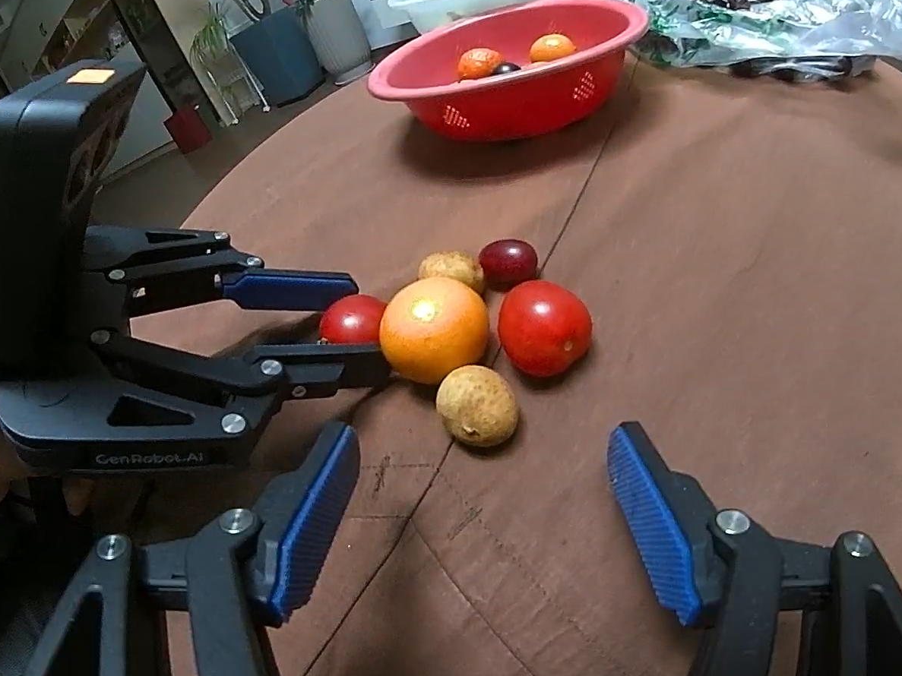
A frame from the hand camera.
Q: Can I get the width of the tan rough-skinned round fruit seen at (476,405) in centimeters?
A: ~2.3 cm
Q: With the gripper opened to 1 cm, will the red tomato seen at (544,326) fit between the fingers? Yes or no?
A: no
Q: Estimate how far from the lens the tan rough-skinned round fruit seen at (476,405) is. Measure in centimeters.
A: ~14.0 cm
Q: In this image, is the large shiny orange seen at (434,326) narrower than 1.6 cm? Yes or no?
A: no
